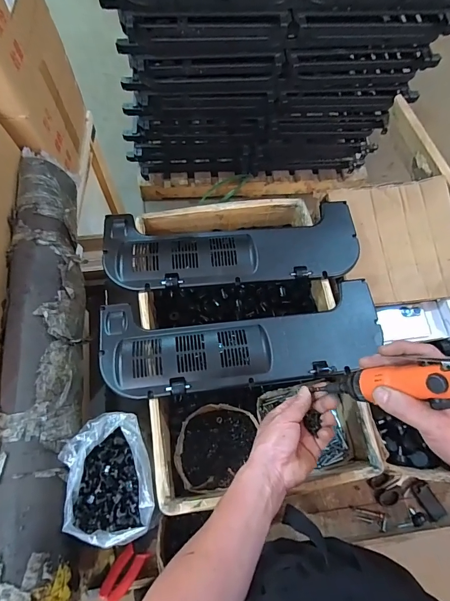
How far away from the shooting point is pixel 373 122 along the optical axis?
61.28 inches

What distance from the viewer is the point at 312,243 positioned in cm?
68.1

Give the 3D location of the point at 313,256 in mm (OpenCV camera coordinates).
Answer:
(164, -81, 666)

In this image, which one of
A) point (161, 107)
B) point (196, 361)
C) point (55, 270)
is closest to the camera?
point (196, 361)

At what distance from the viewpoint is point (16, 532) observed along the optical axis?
1.617ft

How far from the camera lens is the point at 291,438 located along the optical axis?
0.478m

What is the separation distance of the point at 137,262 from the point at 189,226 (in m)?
0.150

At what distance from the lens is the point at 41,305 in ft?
1.969

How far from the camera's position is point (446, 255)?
0.735 metres

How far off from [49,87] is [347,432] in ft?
3.132

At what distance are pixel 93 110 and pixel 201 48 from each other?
1.206 metres

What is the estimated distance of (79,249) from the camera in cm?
89.6

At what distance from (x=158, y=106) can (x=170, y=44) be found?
8.64 inches

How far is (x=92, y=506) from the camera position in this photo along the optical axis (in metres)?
0.546

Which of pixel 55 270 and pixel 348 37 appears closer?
pixel 55 270

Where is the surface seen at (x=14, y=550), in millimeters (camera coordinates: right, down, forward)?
(-287, 341, 486)

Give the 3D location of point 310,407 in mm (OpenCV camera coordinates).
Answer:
(126, 157, 526)

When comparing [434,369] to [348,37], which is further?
[348,37]

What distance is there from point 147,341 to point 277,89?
1.100 meters

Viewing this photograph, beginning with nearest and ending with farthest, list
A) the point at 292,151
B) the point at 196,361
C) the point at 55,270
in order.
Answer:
1. the point at 196,361
2. the point at 55,270
3. the point at 292,151

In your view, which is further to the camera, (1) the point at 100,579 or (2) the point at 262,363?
(1) the point at 100,579

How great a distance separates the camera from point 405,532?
685 millimetres

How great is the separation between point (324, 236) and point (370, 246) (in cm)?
12.9
